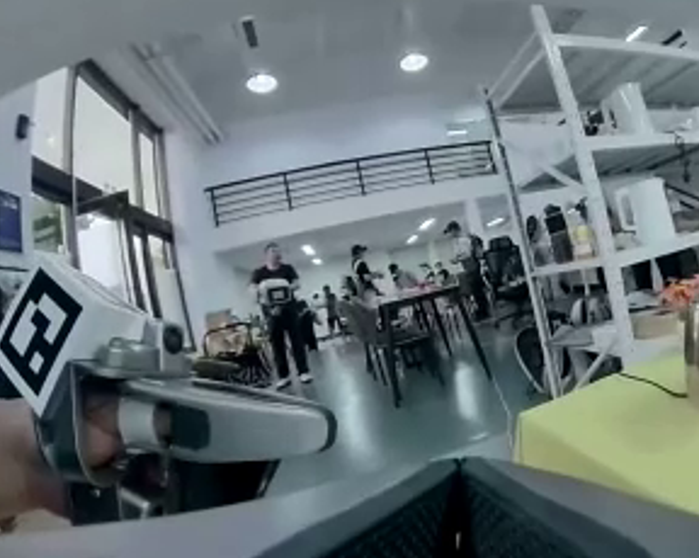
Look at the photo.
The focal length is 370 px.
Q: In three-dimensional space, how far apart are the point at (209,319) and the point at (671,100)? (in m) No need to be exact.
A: It's about 6.27 m.
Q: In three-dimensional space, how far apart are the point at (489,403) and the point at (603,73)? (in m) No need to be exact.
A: It's about 1.91 m.
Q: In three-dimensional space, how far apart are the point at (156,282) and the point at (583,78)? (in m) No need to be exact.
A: It's about 5.79 m.
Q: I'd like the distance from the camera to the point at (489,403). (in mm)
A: Its depth is about 2011 mm.
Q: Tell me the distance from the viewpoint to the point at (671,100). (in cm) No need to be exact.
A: Somewhere near 156 cm.
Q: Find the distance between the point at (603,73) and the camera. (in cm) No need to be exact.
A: The depth is 130 cm.
